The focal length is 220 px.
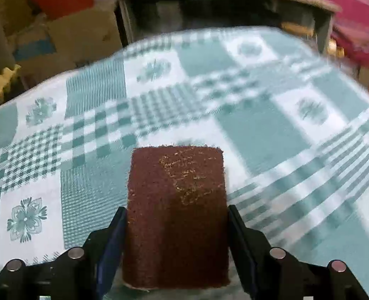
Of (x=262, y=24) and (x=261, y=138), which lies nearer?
(x=261, y=138)

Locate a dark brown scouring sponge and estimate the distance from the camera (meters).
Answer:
(175, 187), 0.118 meters

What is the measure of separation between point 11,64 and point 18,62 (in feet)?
0.082

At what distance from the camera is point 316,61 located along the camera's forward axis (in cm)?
29.8

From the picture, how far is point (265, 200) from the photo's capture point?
0.157 metres

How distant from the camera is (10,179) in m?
0.176

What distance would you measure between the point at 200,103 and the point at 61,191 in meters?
0.165

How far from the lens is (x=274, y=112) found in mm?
221

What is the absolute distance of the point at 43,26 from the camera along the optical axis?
17.36 inches

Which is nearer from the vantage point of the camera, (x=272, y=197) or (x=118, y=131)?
(x=272, y=197)

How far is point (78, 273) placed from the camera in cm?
6.2

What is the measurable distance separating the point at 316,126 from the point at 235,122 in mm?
94

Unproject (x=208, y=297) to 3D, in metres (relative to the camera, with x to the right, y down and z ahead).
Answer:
(0.016, 0.093, 0.115)

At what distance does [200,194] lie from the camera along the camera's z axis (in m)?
0.116

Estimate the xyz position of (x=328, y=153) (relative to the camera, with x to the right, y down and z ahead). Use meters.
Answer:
(0.143, 0.002, 0.183)

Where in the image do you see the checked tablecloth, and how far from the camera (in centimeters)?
(246, 116), 21.8 centimeters

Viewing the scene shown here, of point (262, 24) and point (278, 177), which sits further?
point (262, 24)

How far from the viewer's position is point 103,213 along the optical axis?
0.155m

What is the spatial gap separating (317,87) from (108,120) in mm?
270
